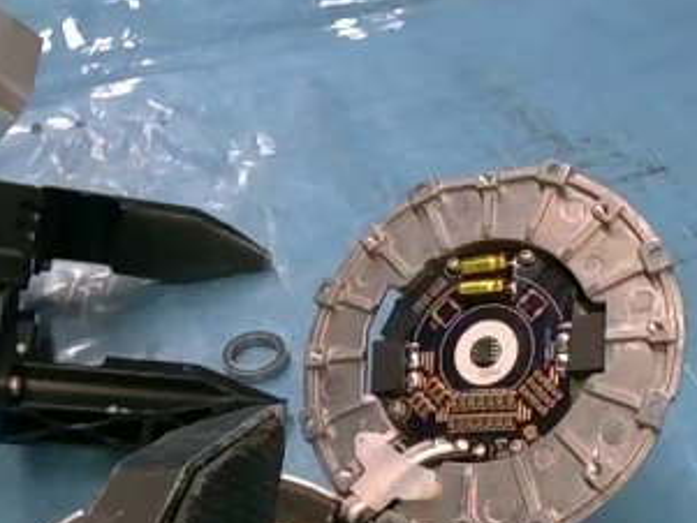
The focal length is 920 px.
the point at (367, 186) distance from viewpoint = 37.2cm
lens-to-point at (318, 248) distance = 34.2cm
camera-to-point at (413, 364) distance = 21.8cm
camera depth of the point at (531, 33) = 47.5cm
